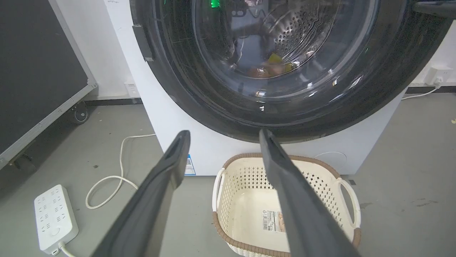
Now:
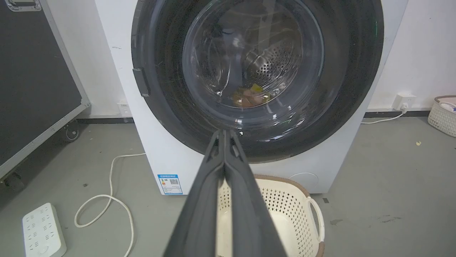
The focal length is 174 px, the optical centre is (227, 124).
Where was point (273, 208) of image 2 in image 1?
hidden
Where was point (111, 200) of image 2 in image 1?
[122, 181]
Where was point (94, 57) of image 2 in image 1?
[97, 32]
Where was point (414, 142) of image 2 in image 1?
[449, 121]
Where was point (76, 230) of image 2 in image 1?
[88, 211]
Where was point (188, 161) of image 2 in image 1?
[202, 141]
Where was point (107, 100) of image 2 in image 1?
[113, 79]
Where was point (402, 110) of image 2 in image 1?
[436, 85]
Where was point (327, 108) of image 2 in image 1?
[372, 70]
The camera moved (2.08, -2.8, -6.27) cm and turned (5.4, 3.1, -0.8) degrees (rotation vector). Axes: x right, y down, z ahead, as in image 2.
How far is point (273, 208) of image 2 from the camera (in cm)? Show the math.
In image 1: hidden, so can't triangulate
Estimated depth ≈ 58.1 cm
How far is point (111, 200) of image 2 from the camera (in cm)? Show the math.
In image 1: (122, 181)
Lens distortion: small
Corrected for the turn = (122, 181) rotated by (-5.4, -3.1, 0.8) degrees = (103, 201)
Parallax in x = 103 − 111 = -8 px, too small to triangulate
Estimated depth ≈ 66.3 cm
